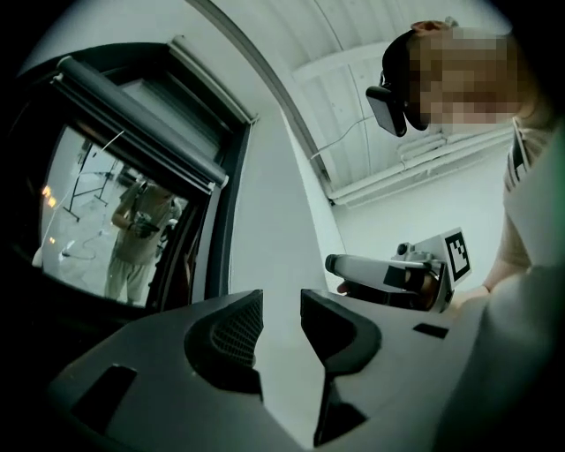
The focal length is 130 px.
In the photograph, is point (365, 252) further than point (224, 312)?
Yes

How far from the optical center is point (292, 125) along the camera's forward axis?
3.719 ft

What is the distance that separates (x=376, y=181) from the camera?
4.296 ft

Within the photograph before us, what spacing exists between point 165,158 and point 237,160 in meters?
0.288

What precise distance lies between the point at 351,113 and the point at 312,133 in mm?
529

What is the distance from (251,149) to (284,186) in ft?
1.288

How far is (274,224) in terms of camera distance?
30.3 cm

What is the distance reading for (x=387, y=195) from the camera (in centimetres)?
159.2

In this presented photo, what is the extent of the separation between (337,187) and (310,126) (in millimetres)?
906

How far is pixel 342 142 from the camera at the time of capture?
1.316 meters

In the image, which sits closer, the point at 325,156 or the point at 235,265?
the point at 235,265

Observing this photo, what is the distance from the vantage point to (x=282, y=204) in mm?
316

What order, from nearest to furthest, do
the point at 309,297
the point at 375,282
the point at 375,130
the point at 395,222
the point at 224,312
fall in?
the point at 224,312, the point at 309,297, the point at 375,282, the point at 375,130, the point at 395,222

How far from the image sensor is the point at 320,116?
106.7 cm

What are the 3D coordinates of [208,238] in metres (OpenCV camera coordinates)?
(-0.196, 0.034, 0.324)

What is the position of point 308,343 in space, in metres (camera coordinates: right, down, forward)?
(0.039, 0.185, 0.168)

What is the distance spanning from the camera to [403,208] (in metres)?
1.424

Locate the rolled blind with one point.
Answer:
[133,119]
